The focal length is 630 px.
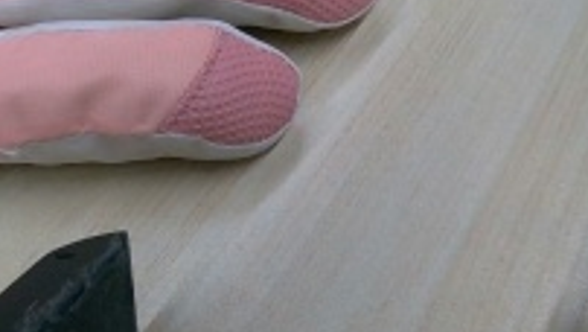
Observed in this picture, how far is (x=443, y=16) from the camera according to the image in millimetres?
142

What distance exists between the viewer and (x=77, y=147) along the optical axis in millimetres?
107

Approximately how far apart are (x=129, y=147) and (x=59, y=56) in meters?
0.018

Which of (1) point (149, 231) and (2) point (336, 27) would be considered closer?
(1) point (149, 231)

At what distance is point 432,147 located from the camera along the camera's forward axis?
0.122 meters

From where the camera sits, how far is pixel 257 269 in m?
0.109

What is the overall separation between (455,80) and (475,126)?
0.040 feet

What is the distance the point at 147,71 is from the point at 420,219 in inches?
2.11

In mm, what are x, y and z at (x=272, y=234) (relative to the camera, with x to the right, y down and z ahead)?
(-4, 12, 113)

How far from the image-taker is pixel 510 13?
142 mm

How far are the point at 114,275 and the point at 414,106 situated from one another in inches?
2.81

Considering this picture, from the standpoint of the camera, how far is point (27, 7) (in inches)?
4.30

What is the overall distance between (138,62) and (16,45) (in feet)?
0.065

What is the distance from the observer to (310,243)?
0.111m

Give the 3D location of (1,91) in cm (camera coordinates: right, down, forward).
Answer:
(-4.6, -1.1, 10.3)

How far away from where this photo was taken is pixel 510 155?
120 mm

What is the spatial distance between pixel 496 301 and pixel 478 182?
24mm

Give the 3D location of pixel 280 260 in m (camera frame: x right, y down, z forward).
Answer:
(-0.002, 0.017, 0.110)

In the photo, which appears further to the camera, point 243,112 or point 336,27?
point 336,27

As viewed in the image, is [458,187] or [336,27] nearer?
[458,187]

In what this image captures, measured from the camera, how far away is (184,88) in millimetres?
106
